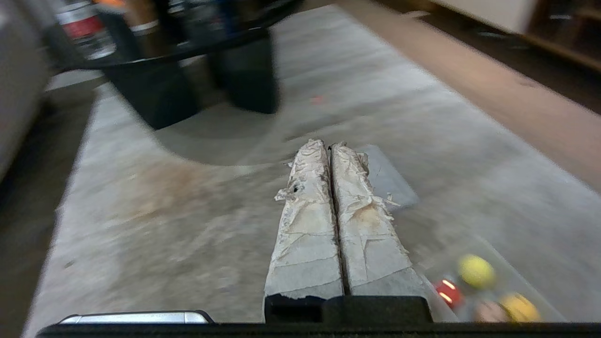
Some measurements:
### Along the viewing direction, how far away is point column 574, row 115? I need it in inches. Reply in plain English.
The camera is 41.4 inches from point column 574, row 115.

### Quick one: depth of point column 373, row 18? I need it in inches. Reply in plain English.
Looks like 73.4 inches.

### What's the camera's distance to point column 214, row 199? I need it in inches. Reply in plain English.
The camera is 38.9 inches from point column 214, row 199.

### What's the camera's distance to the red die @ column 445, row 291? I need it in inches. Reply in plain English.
The camera is 25.3 inches from the red die @ column 445, row 291.

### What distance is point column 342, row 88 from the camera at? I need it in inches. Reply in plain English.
53.2 inches, roughly.

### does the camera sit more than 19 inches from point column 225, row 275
yes

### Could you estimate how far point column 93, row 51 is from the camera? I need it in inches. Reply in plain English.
Depth: 31.1 inches.

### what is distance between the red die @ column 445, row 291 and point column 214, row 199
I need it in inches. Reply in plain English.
Somewhere around 27.8 inches.

